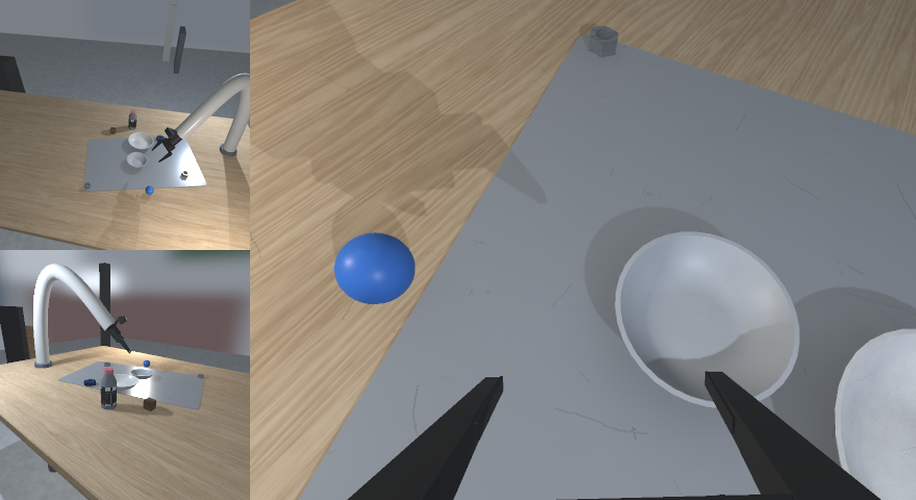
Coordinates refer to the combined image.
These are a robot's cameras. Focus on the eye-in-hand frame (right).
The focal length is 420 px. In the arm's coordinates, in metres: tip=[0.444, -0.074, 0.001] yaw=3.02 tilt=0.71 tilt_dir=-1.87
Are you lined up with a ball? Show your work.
Ball: at (374, 268)
Where the gripper would land if lowered vertically: (577, 431)
Error right in the image ≈ -0.109 m
Error up in the image ≈ 0.073 m
Image right, in the arm's axes = (cos(yaw), sin(yaw)) = (cos(3.02), sin(3.02)) = (-0.993, 0.121)
Image up, in the arm's axes = (-sin(yaw), cos(yaw)) = (-0.121, -0.993)
Move = error right · image right + error up · image up = -0.109 · (-0.993, 0.121) + 0.073 · (-0.121, -0.993) = (0.099, -0.086) m
Target = tip + move = (0.444, -0.074) + (0.099, -0.086) = (0.543, -0.160) m
Length of the move = √(0.099² + (-0.086)²) = 0.131 m
Lined up (within 0.02 m)? 0.131 ≥ 0.02, so no
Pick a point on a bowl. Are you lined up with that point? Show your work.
Bowl: at (706, 316)
Where the gripper would land if lowered vertically: (577, 431)
Error right in the image ≈ 0.081 m
Error up in the image ≈ 0.066 m
Image right, in the arm's axes = (cos(yaw), sin(yaw)) = (cos(3.02), sin(3.02)) = (-0.993, 0.121)
Image up, in the arm's axes = (-sin(yaw), cos(yaw)) = (-0.121, -0.993)
Move = error right · image right + error up · image up = 0.081 · (-0.993, 0.121) + 0.066 · (-0.121, -0.993) = (-0.088, -0.056) m
Target = tip + move = (0.444, -0.074) + (-0.088, -0.056) = (0.356, -0.130) m
Length of the move = √((-0.088)² + (-0.056)²) = 0.104 m
Lined up (within 0.02 m)? 0.104 ≥ 0.02, so no
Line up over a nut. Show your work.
Nut: at (605, 44)
Where the gripper would land if lowered vertically: (577, 431)
Error right in the image ≈ 0.022 m
Error up in the image ≈ 0.327 m
Image right, in the arm's axes = (cos(yaw), sin(yaw)) = (cos(3.02), sin(3.02)) = (-0.993, 0.121)
Image up, in the arm's axes = (-sin(yaw), cos(yaw)) = (-0.121, -0.993)
Move = error right · image right + error up · image up = 0.022 · (-0.993, 0.121) + 0.327 · (-0.121, -0.993) = (-0.061, -0.322) m
Target = tip + move = (0.444, -0.074) + (-0.061, -0.322) = (0.383, -0.396) m
Length of the move = √((-0.061)² + (-0.322)²) = 0.328 m
Lined up to begin with (within 0.02 m)? 0.328 ≥ 0.02, so no
